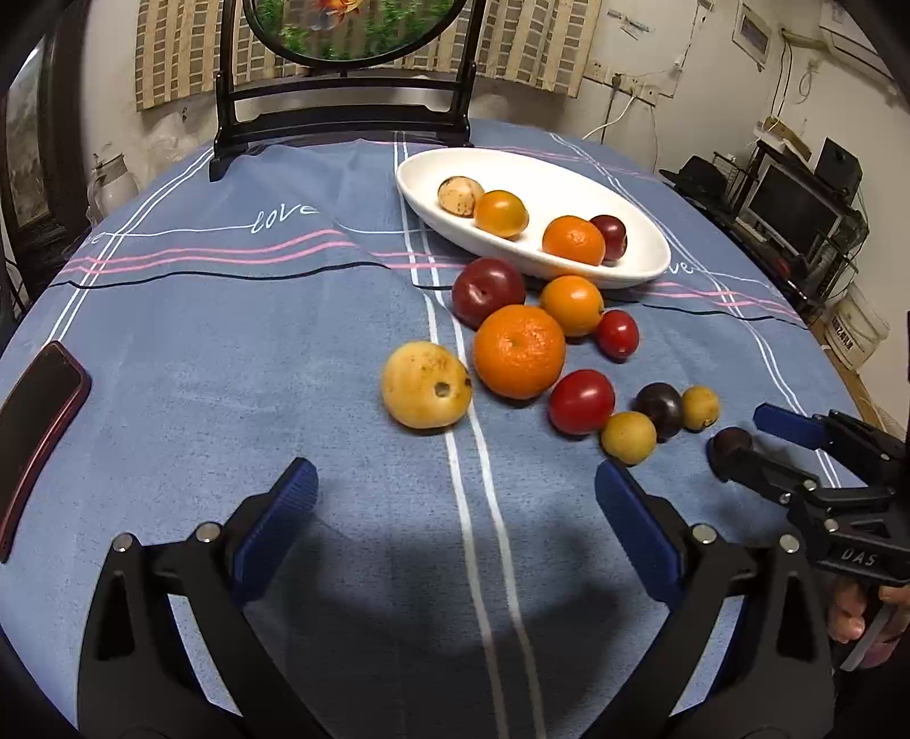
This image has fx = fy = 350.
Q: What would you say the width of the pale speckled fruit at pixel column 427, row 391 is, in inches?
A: 1.4 in.
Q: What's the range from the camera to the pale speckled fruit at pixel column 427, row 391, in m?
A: 0.136 m.
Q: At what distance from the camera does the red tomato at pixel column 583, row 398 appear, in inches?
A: 5.9 in.
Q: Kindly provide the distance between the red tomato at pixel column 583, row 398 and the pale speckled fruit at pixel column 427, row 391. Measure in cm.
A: 6.9 cm.
